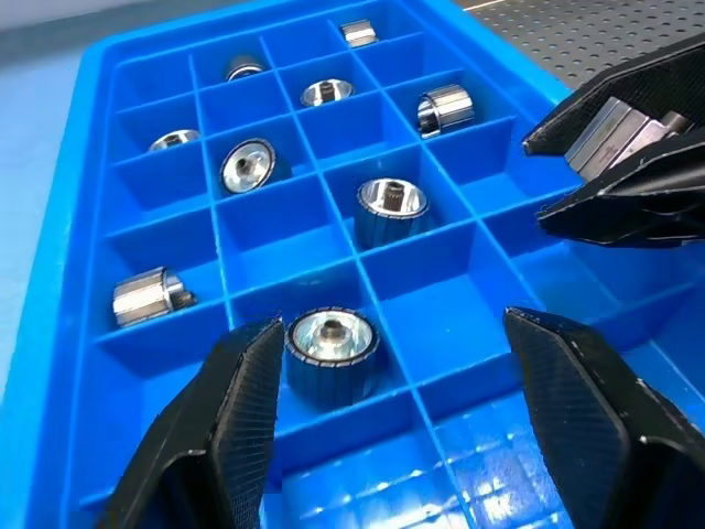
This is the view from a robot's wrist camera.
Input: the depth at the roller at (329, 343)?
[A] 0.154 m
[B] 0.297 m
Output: [A] 0.154 m
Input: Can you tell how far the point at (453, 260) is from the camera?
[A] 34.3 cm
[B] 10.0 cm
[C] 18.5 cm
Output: [C] 18.5 cm
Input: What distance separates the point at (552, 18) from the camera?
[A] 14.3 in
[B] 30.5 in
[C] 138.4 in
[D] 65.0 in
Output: [A] 14.3 in
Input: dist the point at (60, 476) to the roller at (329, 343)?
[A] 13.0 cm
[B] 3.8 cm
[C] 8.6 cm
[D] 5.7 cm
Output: [C] 8.6 cm
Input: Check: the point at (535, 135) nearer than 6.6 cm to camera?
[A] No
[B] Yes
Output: [A] No
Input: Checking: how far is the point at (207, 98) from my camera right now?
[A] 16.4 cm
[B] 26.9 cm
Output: [B] 26.9 cm
